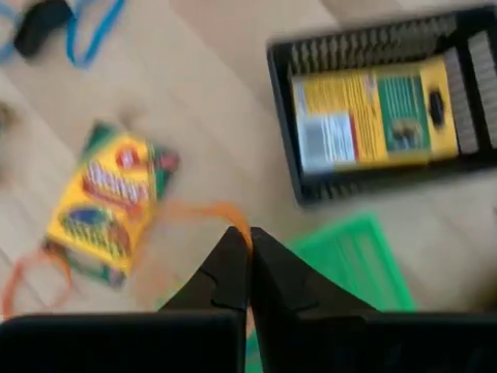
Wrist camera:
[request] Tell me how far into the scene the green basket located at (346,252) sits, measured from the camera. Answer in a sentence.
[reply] Seen from the camera, the green basket located at (346,252) lies at a depth of 10.3 inches.
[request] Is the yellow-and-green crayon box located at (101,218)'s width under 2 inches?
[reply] no
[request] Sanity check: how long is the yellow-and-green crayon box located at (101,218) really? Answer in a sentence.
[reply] End to end, the yellow-and-green crayon box located at (101,218) spans about 4.5 inches.
